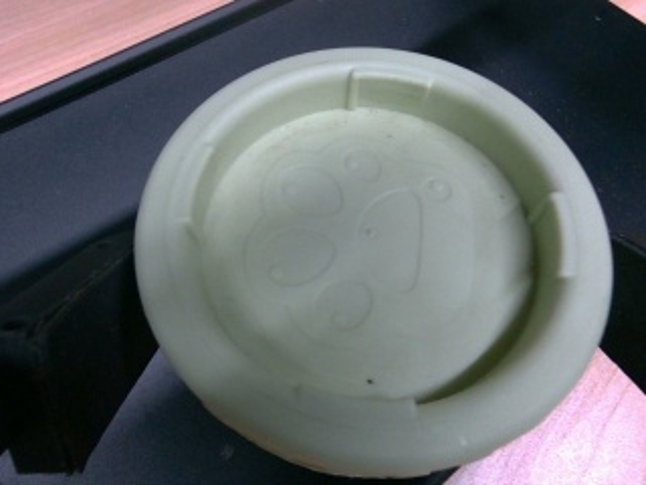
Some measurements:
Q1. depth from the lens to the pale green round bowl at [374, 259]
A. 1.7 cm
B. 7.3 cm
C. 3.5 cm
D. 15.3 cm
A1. B. 7.3 cm

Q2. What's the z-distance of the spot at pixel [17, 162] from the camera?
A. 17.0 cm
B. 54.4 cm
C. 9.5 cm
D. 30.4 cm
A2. A. 17.0 cm

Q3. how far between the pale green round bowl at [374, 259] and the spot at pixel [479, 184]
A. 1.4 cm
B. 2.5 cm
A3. B. 2.5 cm

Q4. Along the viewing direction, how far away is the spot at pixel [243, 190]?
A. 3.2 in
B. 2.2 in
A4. A. 3.2 in

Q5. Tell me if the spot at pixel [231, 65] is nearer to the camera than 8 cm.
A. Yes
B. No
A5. B. No

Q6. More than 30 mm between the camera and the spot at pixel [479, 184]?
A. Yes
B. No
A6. A. Yes

